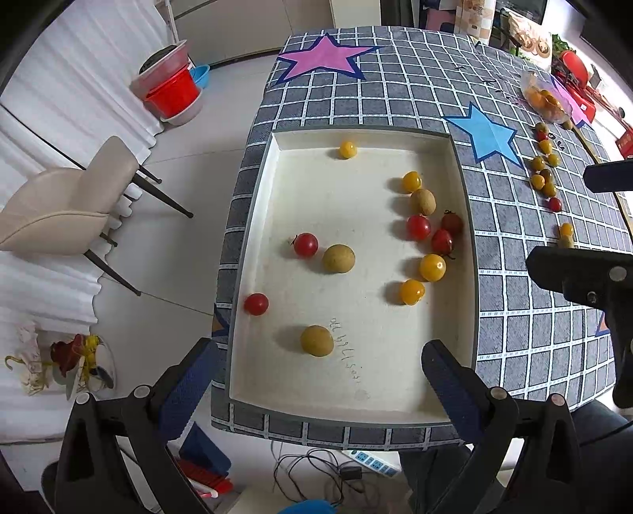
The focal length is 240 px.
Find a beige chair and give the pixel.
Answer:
[63,206]

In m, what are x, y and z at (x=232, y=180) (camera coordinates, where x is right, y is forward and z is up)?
(-0.366, 0.938, 0.373)

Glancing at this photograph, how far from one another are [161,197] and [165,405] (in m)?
0.920

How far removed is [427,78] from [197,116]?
4.584 ft

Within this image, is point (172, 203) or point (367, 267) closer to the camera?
point (367, 267)

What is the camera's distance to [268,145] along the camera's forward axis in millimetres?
238

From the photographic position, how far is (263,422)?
19.6 centimetres

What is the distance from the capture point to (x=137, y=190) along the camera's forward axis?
1.019 meters

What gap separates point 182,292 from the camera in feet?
2.795

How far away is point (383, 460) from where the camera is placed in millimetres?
601

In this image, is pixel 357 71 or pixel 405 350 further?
pixel 357 71

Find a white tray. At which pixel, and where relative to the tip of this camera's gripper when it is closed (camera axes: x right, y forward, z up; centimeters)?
[252, 221], offset (-6.1, 8.8, 7.9)

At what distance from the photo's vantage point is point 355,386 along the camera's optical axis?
7.62 inches

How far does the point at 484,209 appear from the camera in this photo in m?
0.215

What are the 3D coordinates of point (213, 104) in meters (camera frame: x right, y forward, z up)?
(-0.644, 1.139, 1.010)

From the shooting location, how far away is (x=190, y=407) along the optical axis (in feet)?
0.233

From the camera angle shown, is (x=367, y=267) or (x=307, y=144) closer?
(x=367, y=267)

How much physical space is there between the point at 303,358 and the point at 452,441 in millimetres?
171

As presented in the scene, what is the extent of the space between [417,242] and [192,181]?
3.613 feet
